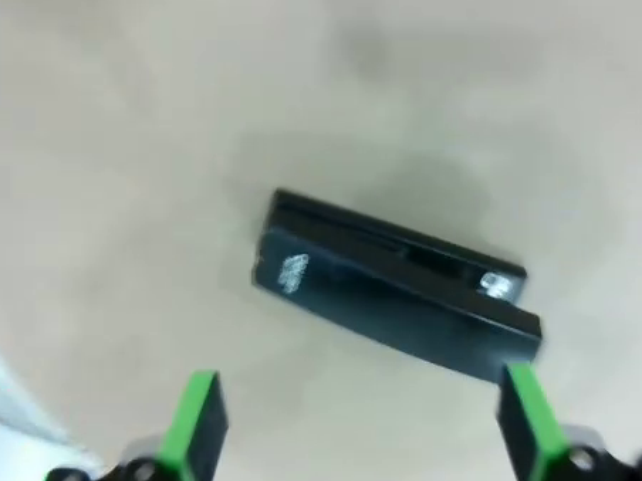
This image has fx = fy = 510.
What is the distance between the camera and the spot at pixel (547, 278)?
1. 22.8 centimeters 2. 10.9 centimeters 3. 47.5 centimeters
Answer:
1.
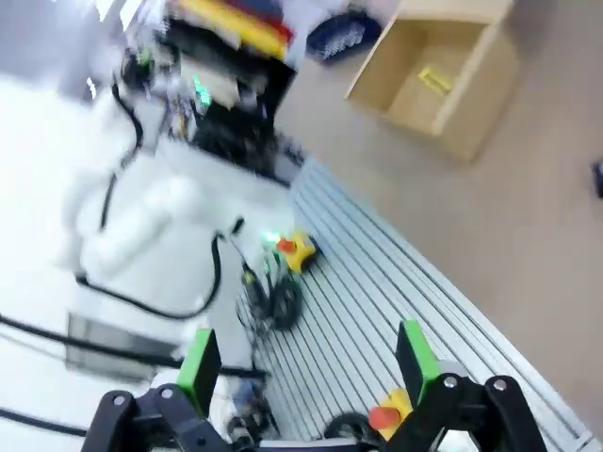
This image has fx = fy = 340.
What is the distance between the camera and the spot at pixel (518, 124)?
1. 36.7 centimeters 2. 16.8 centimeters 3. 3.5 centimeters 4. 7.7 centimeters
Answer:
1.
